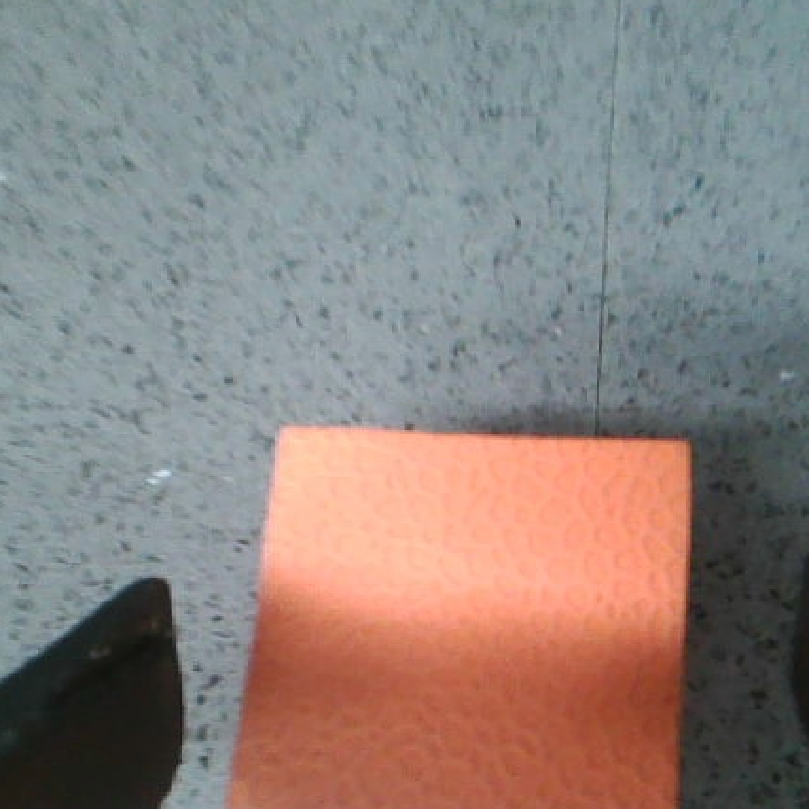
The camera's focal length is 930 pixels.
the orange block vertical offset from gripper line, end-effector frame - 1.0 cm down
the orange block camera distance - 12.4 cm
lateral gap from the gripper to the orange block - 0.4 cm to the left
